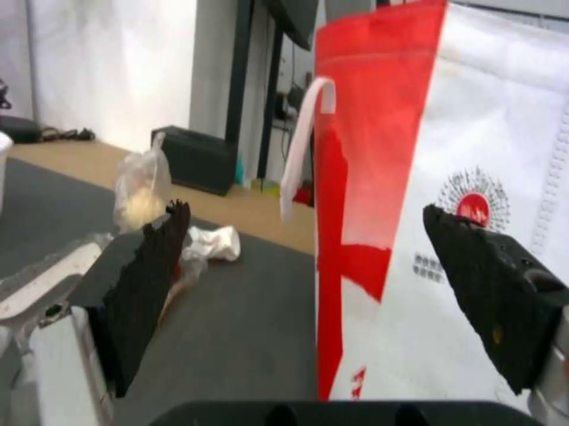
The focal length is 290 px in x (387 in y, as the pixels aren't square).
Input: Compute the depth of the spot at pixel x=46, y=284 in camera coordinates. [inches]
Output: Around 13.8 in.
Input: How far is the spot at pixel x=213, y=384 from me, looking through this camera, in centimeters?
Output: Around 30.1 cm.
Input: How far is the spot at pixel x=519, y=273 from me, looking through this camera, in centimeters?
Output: Around 7.6 cm.
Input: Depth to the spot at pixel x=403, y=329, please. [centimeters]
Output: Around 21.1 cm.
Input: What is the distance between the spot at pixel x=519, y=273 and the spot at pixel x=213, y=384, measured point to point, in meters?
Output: Around 0.292 m.
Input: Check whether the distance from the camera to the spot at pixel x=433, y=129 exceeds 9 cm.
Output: Yep.
